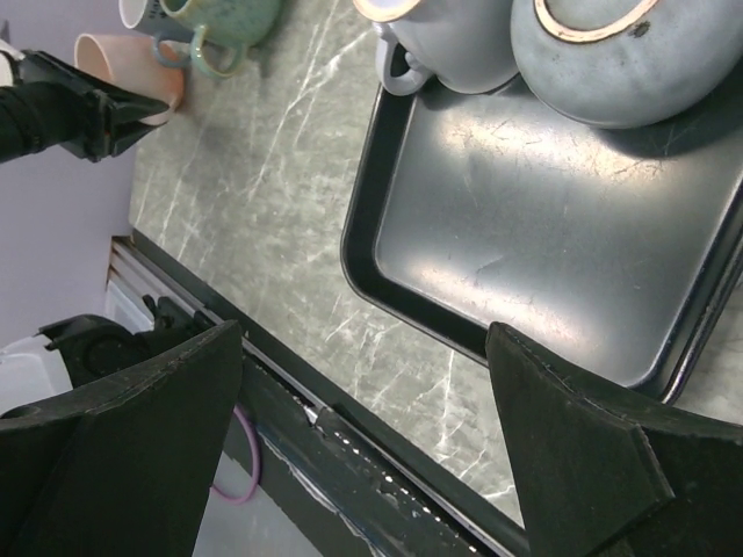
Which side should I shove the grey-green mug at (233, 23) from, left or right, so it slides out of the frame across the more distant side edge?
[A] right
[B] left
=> [B] left
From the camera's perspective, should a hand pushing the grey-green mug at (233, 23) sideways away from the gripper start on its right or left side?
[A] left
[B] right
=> [B] right
